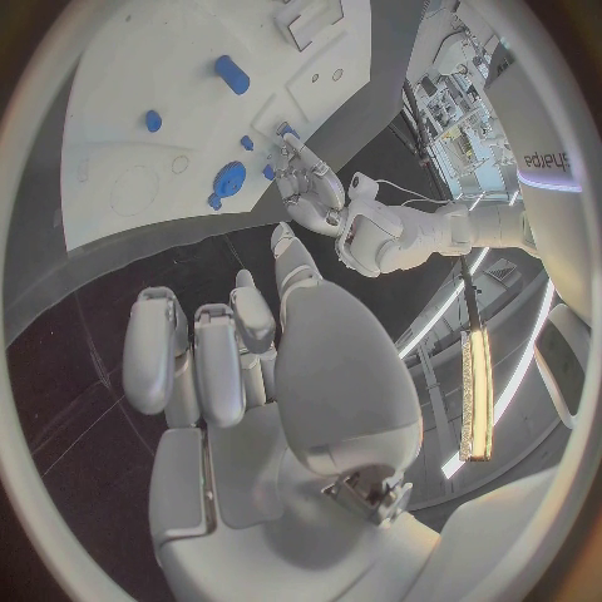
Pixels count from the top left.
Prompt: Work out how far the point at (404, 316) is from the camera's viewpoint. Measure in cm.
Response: 116.0 centimetres

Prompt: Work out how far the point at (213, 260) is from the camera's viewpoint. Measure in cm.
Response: 84.5 centimetres

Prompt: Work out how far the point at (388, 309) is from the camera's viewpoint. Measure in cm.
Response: 114.7 centimetres

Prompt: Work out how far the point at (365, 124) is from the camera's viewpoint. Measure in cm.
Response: 39.0 centimetres

